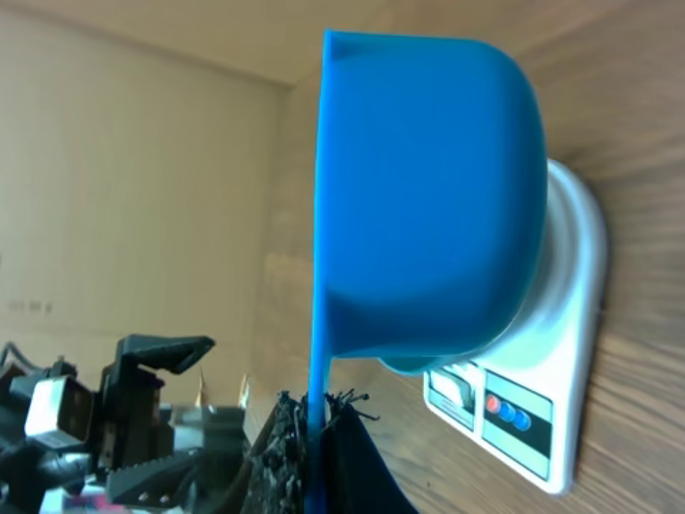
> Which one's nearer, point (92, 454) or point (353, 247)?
Point (353, 247) is closer to the camera.
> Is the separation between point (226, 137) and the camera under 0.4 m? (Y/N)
N
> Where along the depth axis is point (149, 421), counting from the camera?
Roughly 0.393 m from the viewpoint.
